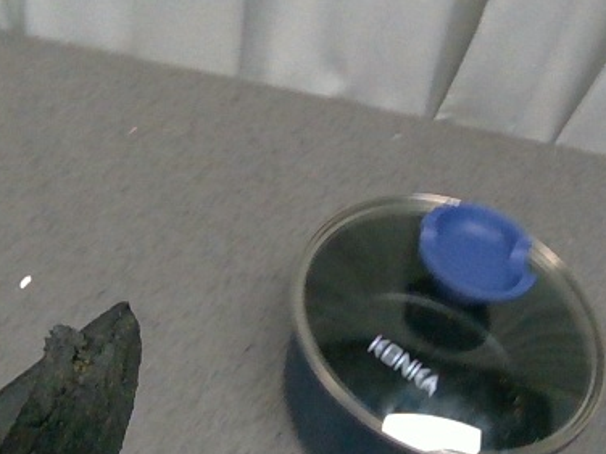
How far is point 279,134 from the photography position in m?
0.574

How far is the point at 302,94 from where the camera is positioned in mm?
625

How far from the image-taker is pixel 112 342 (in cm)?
9.0

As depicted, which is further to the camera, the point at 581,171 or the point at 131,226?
the point at 581,171

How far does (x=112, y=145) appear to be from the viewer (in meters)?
0.529

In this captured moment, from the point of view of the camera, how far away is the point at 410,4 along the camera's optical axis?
0.548 metres

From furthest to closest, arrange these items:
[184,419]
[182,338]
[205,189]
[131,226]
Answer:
[205,189] → [131,226] → [182,338] → [184,419]

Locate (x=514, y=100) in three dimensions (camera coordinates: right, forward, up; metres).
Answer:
(0.206, 0.609, 0.123)

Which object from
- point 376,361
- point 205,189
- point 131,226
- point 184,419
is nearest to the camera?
point 376,361

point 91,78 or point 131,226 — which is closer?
point 131,226

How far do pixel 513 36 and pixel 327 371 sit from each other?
0.387 m

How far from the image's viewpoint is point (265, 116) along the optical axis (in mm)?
589

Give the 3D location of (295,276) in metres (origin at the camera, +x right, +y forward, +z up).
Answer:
(-0.003, 0.337, -0.025)

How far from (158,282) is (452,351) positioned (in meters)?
0.210

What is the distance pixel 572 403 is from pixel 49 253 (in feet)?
1.105

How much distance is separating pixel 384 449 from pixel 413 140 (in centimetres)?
36.5

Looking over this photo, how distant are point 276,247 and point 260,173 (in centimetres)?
8.3

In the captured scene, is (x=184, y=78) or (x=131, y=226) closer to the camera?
(x=131, y=226)

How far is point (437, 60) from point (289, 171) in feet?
0.595

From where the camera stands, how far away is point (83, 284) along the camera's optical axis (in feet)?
1.396

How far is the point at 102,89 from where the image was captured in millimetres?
579

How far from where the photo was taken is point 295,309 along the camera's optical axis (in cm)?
32.1

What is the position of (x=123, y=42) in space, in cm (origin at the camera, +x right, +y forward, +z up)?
(-17.0, 61.6, 17.5)
